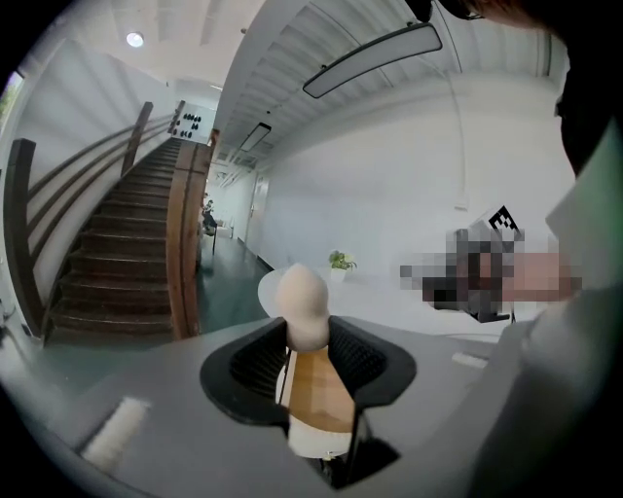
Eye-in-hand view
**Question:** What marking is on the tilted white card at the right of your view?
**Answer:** It has a black-and-white pattern of squares, like a printed visual marker.

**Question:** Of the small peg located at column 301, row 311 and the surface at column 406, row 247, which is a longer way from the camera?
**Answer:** the surface at column 406, row 247

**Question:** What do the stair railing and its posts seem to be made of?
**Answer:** They seem to be made of dark brown wood.

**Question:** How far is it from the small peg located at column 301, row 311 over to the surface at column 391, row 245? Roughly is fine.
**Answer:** 1.1 m

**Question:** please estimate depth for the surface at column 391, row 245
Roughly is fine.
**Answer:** 1.0 m

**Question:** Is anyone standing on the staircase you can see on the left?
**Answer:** No, the staircase is empty.

